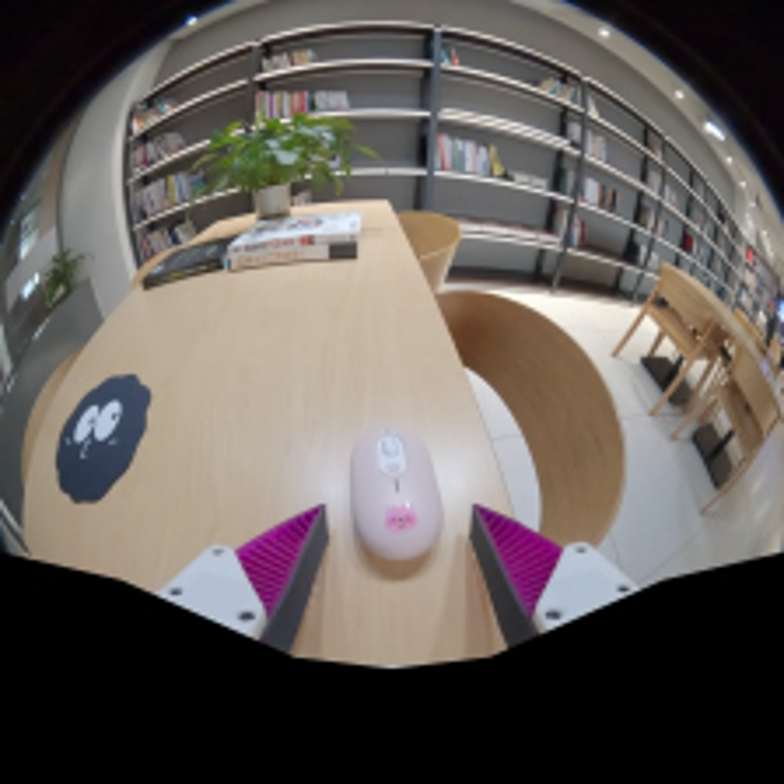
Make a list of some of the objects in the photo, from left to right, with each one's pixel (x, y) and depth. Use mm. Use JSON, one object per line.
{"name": "book", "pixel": [194, 260], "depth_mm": 522}
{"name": "wooden table", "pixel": [264, 383], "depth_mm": 300}
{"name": "book", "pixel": [341, 229], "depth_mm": 529}
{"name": "book", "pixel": [344, 250], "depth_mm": 523}
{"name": "pink computer mouse", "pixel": [393, 481], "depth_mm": 191}
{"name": "wooden chair", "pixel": [435, 239], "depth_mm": 908}
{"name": "wooden chair", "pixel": [561, 404], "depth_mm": 392}

